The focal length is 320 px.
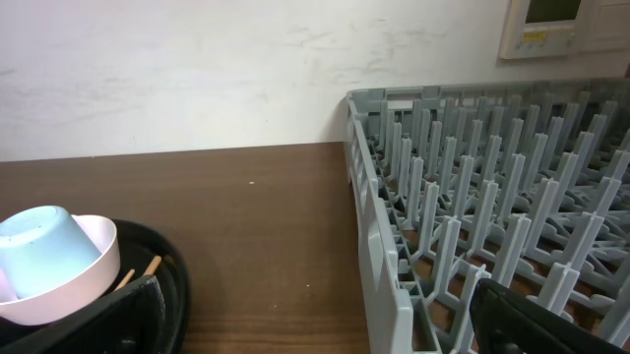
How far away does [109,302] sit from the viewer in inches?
2.86

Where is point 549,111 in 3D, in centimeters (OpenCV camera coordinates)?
(41.4, -11.2, 55.1)

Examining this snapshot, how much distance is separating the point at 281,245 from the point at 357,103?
331 millimetres

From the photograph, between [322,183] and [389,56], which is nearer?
[322,183]

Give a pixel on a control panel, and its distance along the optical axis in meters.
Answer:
(553, 24), 0.558 meters

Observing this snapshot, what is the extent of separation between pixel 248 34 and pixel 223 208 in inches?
12.12

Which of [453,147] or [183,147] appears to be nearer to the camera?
[453,147]

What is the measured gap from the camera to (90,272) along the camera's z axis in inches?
11.72

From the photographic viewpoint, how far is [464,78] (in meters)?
0.600

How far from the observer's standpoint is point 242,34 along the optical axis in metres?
0.551

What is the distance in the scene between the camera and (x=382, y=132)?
21.96 inches

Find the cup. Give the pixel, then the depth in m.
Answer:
[41, 249], 0.280 m

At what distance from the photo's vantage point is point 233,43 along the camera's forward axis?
55.7cm

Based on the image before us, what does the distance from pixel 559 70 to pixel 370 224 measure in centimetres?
58.8

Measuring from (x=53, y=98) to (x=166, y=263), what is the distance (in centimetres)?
48.7

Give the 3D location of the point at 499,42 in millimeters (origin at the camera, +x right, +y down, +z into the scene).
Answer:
(340, -241, 573)

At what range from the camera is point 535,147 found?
38.7 cm

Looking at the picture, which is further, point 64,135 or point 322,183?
point 64,135

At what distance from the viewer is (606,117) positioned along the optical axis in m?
0.452
